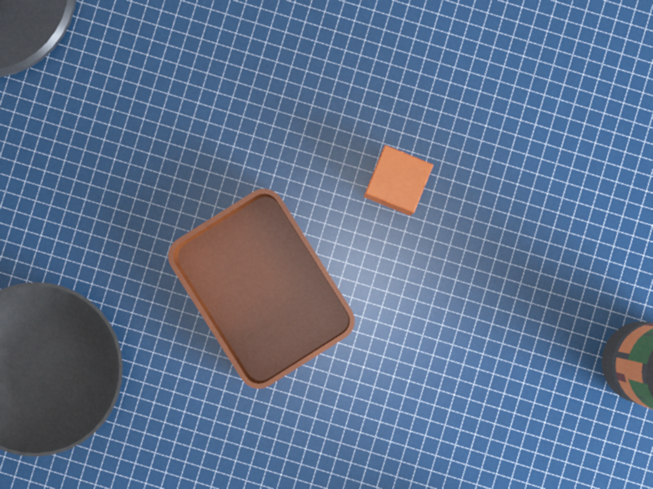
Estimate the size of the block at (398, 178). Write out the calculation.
True size ≈ 5.0 cm
Opposite edges: (387, 206), (408, 155)
Size in pixels = √((408 - 387)² + (206 - 155)²) = 55 px
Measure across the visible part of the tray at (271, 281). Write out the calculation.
True size ≈ 11.7 cm
Opposite edges: (206, 323), (315, 254)
Size in pixels = √((315 - 206)² + (323 - 254)²) = 129 px
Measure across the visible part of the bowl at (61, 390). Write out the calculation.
True size ≈ 14.8 cm
Opposite edges: (61, 286), (61, 451)
Size in pixels = 451 - 286 = 165 px
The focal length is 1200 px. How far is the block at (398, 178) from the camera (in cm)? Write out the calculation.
Distance from the camera = focal length × true size / size in pixels = 1200 × 5.0 / 55 = 109.1 cm
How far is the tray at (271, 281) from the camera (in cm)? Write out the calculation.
Distance from the camera = focal length × true size / size in pixels = 1200 × 11.7 / 129 = 108.8 cm
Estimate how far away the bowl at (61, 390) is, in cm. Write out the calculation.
Distance from the camera = focal length × true size / size in pixels = 1200 × 14.8 / 165 = 107.6 cm
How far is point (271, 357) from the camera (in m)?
1.107
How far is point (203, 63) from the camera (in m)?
1.119
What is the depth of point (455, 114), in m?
1.120
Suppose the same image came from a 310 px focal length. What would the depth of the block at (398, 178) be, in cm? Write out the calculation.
Distance from the camera = focal length × true size / size in pixels = 310 × 5.0 / 55 = 28.2 cm
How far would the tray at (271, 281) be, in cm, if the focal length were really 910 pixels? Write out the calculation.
Distance from the camera = focal length × true size / size in pixels = 910 × 11.7 / 129 = 82.5 cm
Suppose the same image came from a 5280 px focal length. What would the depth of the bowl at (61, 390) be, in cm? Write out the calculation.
Distance from the camera = focal length × true size / size in pixels = 5280 × 14.8 / 165 = 473.6 cm
